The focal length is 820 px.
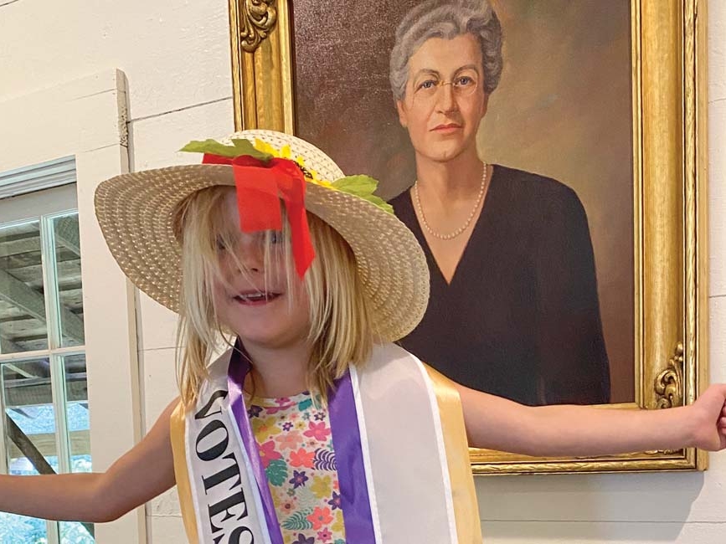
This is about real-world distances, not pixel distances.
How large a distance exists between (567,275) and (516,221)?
107 mm

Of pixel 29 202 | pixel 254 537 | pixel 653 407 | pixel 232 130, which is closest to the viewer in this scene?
pixel 254 537

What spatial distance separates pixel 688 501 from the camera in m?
1.09

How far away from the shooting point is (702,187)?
1.07m

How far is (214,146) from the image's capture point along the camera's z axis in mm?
881

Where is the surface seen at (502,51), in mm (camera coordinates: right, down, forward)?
(201, -317, 1184)

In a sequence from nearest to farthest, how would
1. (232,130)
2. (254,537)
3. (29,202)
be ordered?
(254,537)
(232,130)
(29,202)

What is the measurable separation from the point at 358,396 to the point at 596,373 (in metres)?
0.37

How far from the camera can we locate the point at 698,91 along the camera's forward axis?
3.52 ft

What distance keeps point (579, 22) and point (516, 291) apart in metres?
0.38

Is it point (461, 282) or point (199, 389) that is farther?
point (461, 282)

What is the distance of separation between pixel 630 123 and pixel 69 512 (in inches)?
35.6

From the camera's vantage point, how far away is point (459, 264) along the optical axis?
121 centimetres

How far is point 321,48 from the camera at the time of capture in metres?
1.33

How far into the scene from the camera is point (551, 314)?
1147 mm

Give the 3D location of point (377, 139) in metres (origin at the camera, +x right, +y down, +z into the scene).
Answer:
(0.02, -0.21, 1.28)

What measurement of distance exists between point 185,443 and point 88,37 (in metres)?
0.92

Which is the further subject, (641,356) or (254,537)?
(641,356)

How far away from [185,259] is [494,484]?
57 centimetres

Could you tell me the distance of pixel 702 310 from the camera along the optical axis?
1066 millimetres

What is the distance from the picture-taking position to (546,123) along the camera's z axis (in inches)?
45.6

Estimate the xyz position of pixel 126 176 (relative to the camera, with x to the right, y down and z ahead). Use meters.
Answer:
(-0.27, -0.11, 0.95)

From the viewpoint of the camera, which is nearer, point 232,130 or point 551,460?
point 551,460
